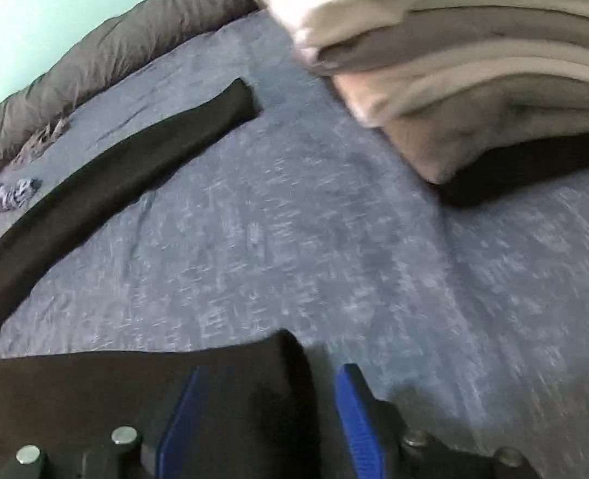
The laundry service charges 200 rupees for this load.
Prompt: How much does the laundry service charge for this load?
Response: The laundry service charges 200 rupees for this load.

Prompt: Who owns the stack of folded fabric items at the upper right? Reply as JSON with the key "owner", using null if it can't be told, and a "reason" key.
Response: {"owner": null, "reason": "The photo does not show who owns the stack."}

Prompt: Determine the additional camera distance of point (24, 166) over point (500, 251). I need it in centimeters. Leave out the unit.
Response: 54.6

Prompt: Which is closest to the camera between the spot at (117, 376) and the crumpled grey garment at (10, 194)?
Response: spot at (117, 376)

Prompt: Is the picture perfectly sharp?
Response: No, the picture looks somewhat soft and lacks fine detail.

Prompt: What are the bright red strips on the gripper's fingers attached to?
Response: The strips are blue, not red.

